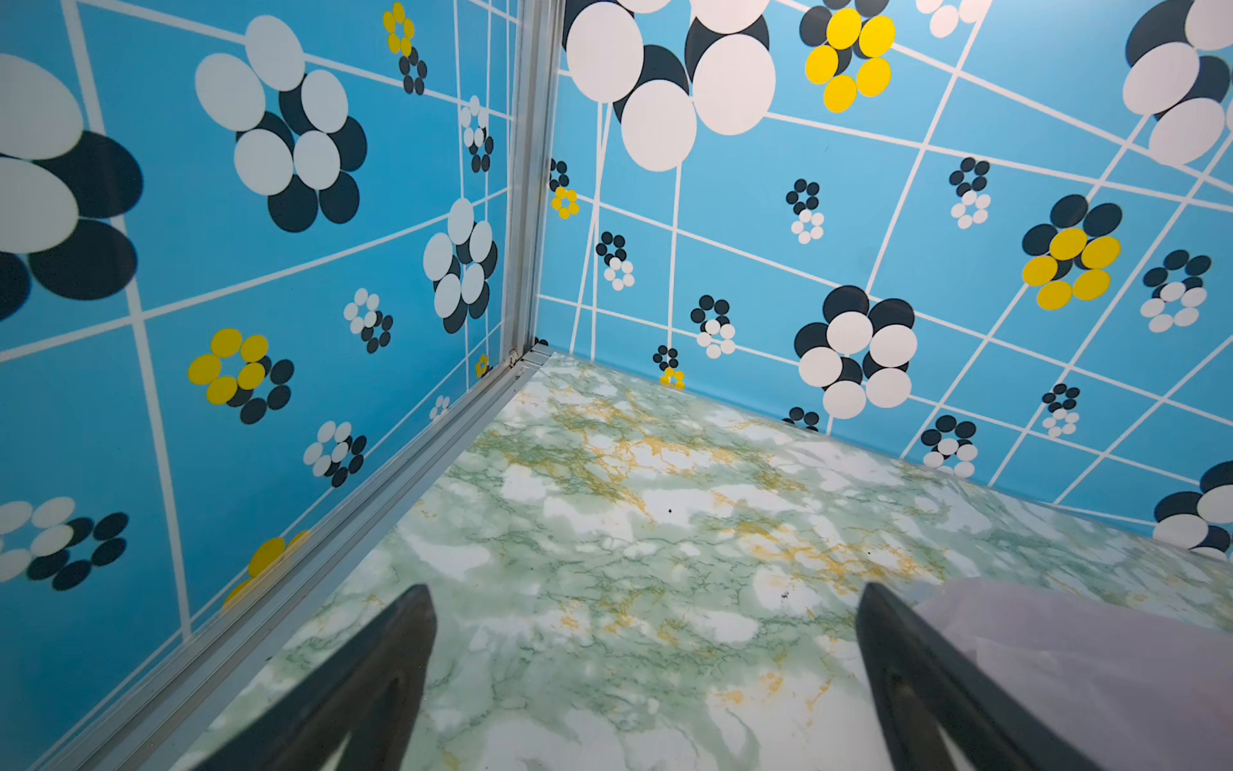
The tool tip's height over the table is 22.0 cm.
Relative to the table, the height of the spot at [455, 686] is 0.0 cm.
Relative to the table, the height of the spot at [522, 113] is 27.5 cm.
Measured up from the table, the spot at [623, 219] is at 18.5 cm.
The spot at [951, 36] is 42.6 cm above the table.
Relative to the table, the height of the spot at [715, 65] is 36.2 cm.
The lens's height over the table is 30.8 cm.
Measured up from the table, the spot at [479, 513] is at 0.0 cm.
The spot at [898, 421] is 2.8 cm above the table.
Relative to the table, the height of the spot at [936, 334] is 14.9 cm.
